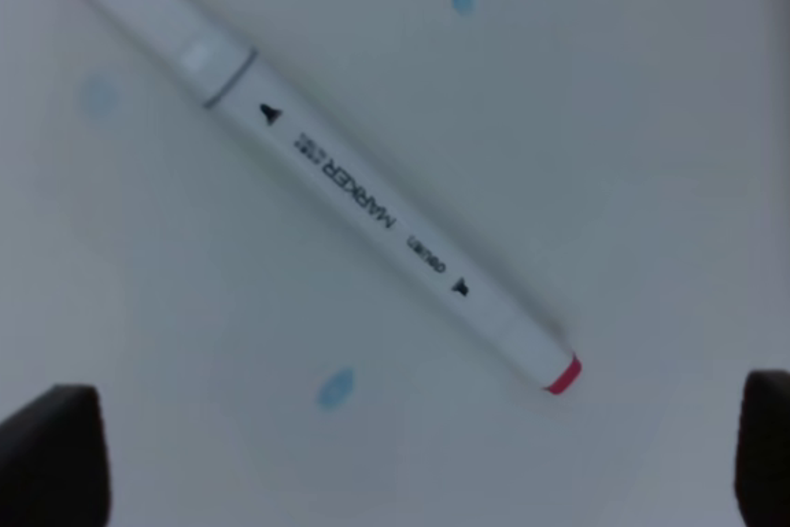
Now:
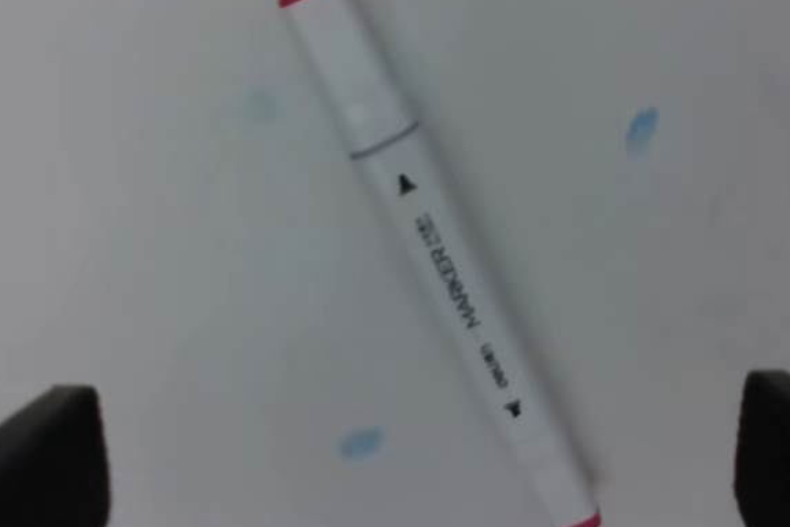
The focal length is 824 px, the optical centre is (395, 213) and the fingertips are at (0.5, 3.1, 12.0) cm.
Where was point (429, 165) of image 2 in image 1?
[284, 88]
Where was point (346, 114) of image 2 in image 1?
[182, 64]
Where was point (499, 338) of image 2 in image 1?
[421, 227]
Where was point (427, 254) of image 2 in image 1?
[318, 171]
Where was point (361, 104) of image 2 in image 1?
[193, 49]
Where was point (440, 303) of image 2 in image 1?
[350, 213]
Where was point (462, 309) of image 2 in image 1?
[374, 212]
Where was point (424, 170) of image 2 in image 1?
[281, 94]
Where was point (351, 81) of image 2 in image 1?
[173, 30]
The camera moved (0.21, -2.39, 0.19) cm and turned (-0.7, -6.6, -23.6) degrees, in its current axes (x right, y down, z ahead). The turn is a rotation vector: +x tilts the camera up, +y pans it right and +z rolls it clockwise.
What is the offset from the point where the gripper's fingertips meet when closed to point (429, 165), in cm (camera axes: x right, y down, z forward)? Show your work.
In image 1: (284, 88)
Lens distortion: small
With the camera's turn undone = (284, 88) rotated by (0.7, 6.6, 23.6) degrees = (438, 64)
Shift in y = 64 − 165 = -101 px
Pixels from centre = 64 − 213 = -149 px
Depth = (focal length × move down − pixels from centre × move ahead) ÷ shift = (824 × (-2.39) − (-149) × 0.19) ÷ (-101) = (-1969.36 − (-28.31)) ÷ (-101) = -1941.05 ÷ (-101) = 19.2 cm
Right of the camera = (x − centre x) × depth ÷ focal length = (429 − 395) × 19.2 ÷ 824 = 0.8 cm
Down from the camera = (y − centre y) × depth ÷ focal length = (165 − 213) × 19.2 ÷ 824 = -1.1 cm
Offset = (right, down, depth) − fingertips = (0.8, -1.1, 19.2) − (0.5, 3.1, 12.0) = (0.3, -4.2, 7.2) cm
If I closed now, would that point be between the fingertips? no
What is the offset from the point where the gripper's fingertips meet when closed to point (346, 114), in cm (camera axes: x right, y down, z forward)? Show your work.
In image 1: (182, 64)
Lens distortion: small
With the camera's turn undone = (182, 64) rotated by (0.7, 6.6, 23.6) degrees = (355, 4)
Shift in y = 4 − 114 = -110 px
Pixels from centre = 4 − 213 = -209 px
Depth = (focal length × move down − pixels from centre × move ahead) ÷ shift = (824 × (-2.39) − (-209) × 0.19) ÷ (-110) = (-1969.36 − (-39.71)) ÷ (-110) = -1929.65 ÷ (-110) = 17.5 cm
Right of the camera = (x − centre x) × depth ÷ focal length = (346 − 395) × 17.5 ÷ 824 = -1.0 cm
Down from the camera = (y − centre y) × depth ÷ focal length = (114 − 213) × 17.5 ÷ 824 = -2.1 cm
Offset = (right, down, depth) − fingertips = (-1.0, -2.1, 17.5) − (0.5, 3.1, 12.0) = (-1.5, -5.2, 5.5) cm
If I closed now, would that point be between the fingertips? no
